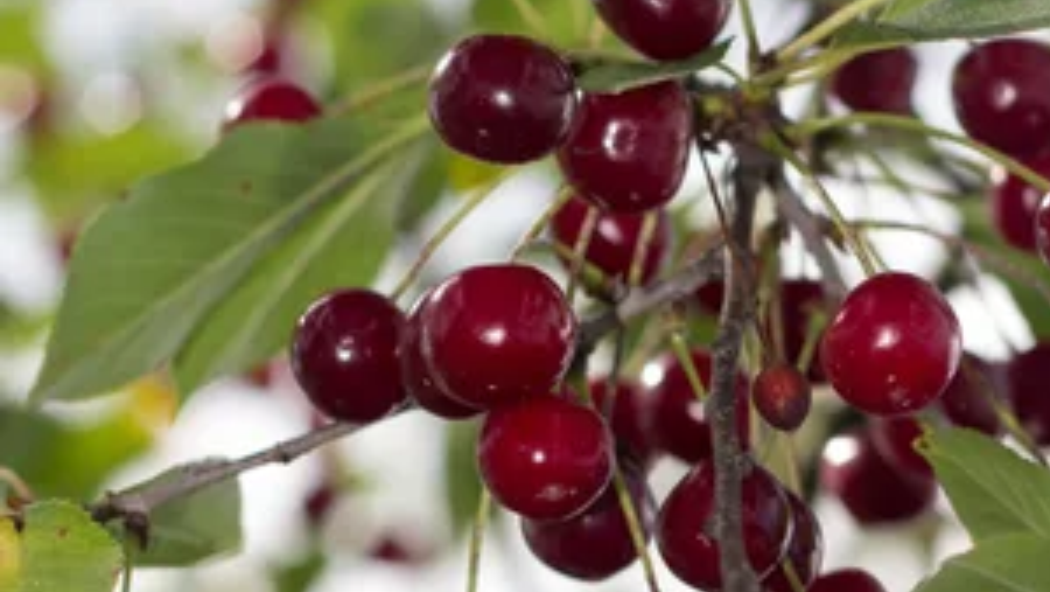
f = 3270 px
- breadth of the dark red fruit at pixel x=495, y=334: 1.8 cm.
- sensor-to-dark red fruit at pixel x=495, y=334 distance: 39.0 cm.
